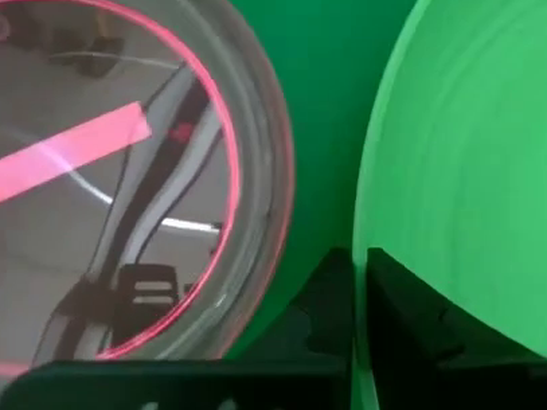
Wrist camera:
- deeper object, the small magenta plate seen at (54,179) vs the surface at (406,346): small magenta plate seen at (54,179)
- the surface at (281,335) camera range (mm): 64
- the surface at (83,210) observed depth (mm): 138
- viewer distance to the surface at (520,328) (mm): 126
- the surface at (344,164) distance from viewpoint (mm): 140
